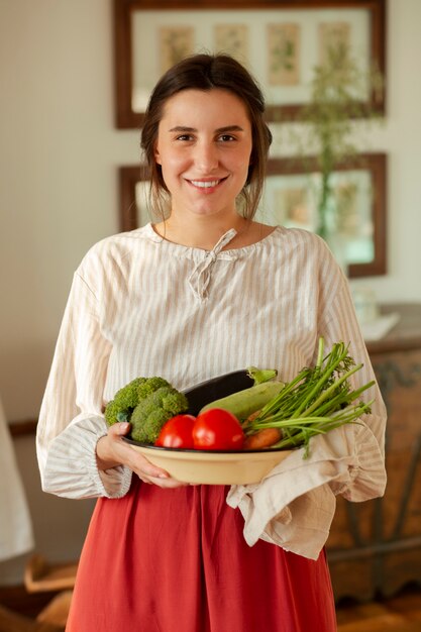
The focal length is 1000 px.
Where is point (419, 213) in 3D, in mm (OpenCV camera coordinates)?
(788, -387, 3783)

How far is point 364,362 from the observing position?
1.71 metres

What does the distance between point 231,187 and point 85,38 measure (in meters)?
1.69

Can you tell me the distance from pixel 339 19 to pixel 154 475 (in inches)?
97.9

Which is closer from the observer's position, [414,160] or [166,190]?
[166,190]

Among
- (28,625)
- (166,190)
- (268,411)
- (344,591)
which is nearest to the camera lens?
(268,411)

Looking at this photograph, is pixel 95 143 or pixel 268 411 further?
pixel 95 143

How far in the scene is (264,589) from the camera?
159cm

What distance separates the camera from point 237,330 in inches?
65.0

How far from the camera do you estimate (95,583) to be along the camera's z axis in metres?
1.64

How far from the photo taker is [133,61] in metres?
3.22

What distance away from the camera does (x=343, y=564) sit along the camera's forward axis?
3.38 metres

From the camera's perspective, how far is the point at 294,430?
1.45m

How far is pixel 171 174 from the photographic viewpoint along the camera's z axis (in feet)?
5.42

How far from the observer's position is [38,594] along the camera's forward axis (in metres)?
3.39

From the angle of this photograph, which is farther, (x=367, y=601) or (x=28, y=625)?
(x=367, y=601)

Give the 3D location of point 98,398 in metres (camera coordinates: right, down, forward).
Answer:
(-0.19, 0.14, 1.71)

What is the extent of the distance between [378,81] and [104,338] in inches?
85.0

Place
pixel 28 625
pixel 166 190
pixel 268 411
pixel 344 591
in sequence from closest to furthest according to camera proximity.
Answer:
pixel 268 411
pixel 166 190
pixel 28 625
pixel 344 591

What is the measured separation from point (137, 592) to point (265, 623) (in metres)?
0.21

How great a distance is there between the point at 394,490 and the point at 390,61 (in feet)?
5.04

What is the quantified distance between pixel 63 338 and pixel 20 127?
153 centimetres

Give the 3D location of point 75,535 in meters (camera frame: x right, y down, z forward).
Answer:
(-0.46, 0.74, 3.39)
